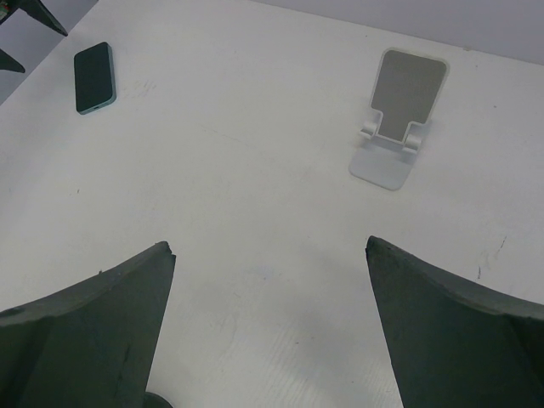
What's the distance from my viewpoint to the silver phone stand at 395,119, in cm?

35.5

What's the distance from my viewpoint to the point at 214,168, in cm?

45.2

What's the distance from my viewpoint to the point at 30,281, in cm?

44.3

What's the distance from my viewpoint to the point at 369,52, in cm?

47.6

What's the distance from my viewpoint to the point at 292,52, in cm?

50.6

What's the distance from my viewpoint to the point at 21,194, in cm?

51.0

